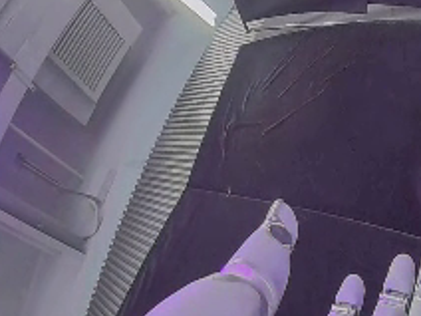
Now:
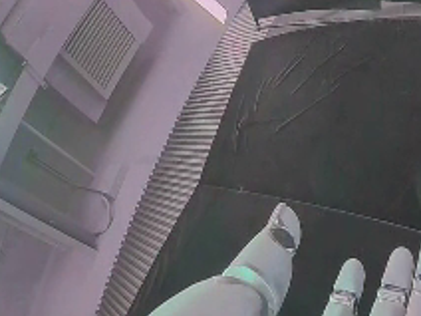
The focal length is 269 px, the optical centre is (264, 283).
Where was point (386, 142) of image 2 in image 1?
[372, 144]
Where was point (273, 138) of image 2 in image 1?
[260, 141]
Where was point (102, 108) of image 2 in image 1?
[90, 111]
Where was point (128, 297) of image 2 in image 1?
[116, 301]
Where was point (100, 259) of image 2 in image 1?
[88, 263]
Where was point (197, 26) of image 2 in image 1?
[186, 29]
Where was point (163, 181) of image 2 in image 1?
[152, 185]
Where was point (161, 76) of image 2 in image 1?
[150, 79]
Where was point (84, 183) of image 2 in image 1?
[73, 187]
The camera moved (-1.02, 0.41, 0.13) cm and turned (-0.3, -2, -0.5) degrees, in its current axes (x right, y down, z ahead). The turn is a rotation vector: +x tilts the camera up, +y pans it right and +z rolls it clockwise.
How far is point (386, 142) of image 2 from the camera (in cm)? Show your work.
Same point in image 1: (372, 144)
Lens distortion: too large to triangulate
Estimated depth: about 75.6 cm
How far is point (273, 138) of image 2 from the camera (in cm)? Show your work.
Same point in image 1: (260, 141)
Lens distortion: too large to triangulate
Estimated depth: about 98.5 cm
